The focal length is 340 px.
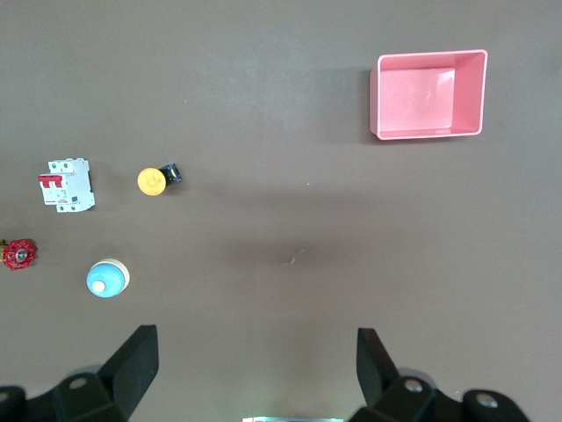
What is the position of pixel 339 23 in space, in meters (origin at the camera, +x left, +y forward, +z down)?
(-0.082, 0.496, -0.278)

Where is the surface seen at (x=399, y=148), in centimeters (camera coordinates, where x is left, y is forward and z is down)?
(-18.4, 53.8, -10.2)

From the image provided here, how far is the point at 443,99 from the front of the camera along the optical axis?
0.520 metres

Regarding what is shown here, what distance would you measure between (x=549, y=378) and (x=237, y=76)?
78.4 cm

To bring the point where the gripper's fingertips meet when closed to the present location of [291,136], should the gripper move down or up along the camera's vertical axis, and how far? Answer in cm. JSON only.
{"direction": "up", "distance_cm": 17.8}

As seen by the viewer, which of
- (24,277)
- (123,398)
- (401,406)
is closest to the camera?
(401,406)

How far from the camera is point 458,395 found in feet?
2.116

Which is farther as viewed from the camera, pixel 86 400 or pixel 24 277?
pixel 24 277

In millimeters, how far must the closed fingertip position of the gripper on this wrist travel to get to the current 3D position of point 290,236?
408

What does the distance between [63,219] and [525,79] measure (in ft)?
2.524

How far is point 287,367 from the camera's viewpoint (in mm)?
630

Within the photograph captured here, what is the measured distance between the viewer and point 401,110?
20.59 inches

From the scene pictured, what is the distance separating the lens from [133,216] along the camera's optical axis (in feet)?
1.842

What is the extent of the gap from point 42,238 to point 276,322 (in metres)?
0.424

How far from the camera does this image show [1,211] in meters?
0.557

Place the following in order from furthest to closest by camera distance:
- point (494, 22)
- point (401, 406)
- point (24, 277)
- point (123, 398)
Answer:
point (24, 277) > point (494, 22) > point (123, 398) > point (401, 406)

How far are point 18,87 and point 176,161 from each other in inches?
10.18

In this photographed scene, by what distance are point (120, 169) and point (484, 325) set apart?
27.09 inches

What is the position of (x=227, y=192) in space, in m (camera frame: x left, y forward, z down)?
(0.090, 0.553, -0.033)

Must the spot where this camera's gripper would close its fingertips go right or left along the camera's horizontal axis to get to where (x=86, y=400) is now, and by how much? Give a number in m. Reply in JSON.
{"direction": "left", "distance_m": 0.046}

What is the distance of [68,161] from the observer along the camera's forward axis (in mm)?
500

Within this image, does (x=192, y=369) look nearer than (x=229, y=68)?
No

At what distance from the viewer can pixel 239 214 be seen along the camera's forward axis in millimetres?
562

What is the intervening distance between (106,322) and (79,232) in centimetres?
17.0

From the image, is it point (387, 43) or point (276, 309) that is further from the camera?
point (276, 309)

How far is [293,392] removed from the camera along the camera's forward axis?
0.643 metres

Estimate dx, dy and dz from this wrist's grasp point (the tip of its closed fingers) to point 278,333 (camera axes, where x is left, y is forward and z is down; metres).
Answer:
(-0.003, 0.450, 0.159)
